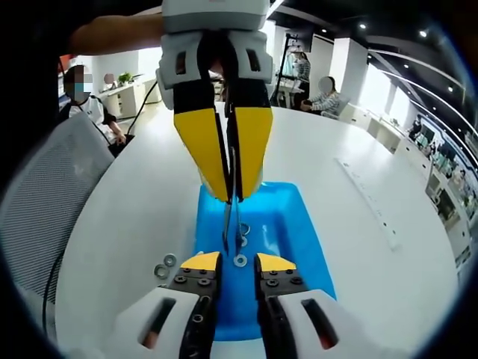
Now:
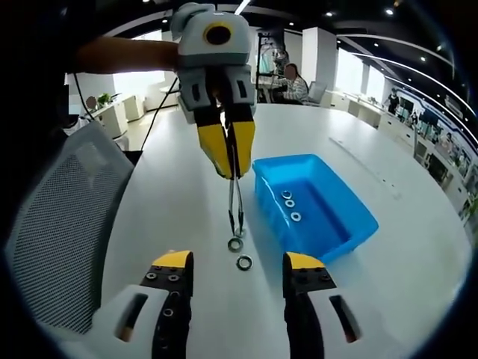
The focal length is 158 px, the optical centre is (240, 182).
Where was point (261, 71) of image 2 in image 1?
[283, 73]
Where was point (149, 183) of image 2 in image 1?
[118, 181]
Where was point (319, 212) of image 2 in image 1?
hidden
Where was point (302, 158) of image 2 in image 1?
[275, 187]
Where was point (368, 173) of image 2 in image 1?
[368, 211]
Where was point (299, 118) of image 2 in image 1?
[307, 129]
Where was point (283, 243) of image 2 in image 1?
hidden
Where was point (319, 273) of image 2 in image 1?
on the gripper
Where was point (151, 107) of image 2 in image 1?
hidden
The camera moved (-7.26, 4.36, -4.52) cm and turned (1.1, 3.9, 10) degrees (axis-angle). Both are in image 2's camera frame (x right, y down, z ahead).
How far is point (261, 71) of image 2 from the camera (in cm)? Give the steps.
In image 1: (283, 73)
Lens distortion: too large to triangulate
Depth by eye ~ 159.6 cm
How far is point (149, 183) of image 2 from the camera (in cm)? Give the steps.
In image 1: (118, 181)
Lens distortion: too large to triangulate
Depth by eye ~ 27.1 cm
